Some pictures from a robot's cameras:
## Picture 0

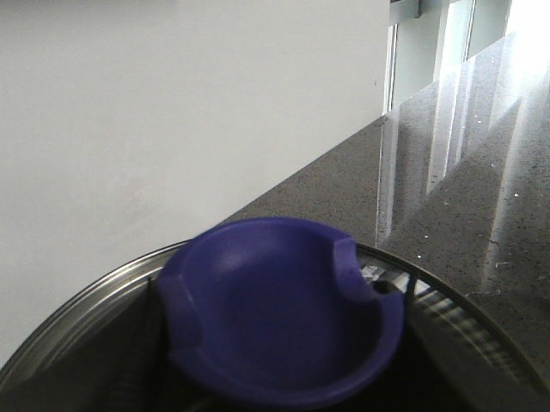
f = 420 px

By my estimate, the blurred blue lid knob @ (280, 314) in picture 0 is 11.0cm from the camera.
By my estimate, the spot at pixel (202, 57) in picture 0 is 40.9cm from the camera.
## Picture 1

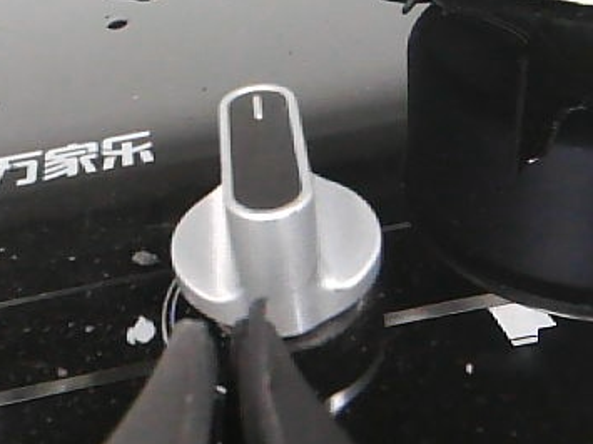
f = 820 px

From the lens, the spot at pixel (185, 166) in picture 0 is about 43.2cm away.
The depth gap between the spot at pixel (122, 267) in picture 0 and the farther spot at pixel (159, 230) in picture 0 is 25.1cm.
